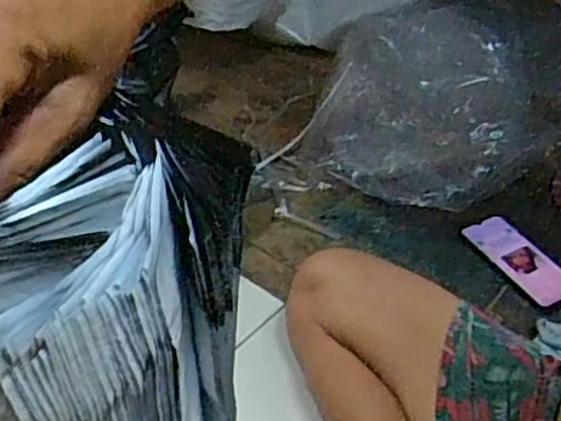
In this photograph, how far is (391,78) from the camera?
1.03 meters

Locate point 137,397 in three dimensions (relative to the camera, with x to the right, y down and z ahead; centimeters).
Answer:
(-4.9, 6.4, 23.6)

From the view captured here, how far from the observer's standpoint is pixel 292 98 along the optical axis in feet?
3.83

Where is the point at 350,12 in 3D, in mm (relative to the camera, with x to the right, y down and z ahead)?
(124, -350, 1203)

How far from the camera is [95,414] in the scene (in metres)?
0.23

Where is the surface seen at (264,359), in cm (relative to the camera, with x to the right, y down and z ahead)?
(-1.8, 16.5, 76.0)

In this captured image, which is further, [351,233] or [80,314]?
[351,233]

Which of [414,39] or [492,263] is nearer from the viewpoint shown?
[492,263]

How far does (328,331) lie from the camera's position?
26.19 inches

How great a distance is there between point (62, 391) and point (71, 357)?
1.4 centimetres

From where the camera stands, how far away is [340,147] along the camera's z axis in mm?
988

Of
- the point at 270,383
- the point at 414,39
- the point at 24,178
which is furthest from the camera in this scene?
the point at 414,39

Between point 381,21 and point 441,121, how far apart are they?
0.811 ft

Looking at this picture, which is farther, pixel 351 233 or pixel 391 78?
pixel 391 78

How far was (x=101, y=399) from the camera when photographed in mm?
226

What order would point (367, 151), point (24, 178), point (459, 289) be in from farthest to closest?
point (367, 151), point (459, 289), point (24, 178)

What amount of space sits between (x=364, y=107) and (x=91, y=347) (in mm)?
833

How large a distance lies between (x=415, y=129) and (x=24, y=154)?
0.80 m

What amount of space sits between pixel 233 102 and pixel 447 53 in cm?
35.6

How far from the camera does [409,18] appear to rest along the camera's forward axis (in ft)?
3.66

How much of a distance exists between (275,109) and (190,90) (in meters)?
0.15

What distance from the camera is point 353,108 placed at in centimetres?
100.0

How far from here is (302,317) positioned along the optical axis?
2.303ft
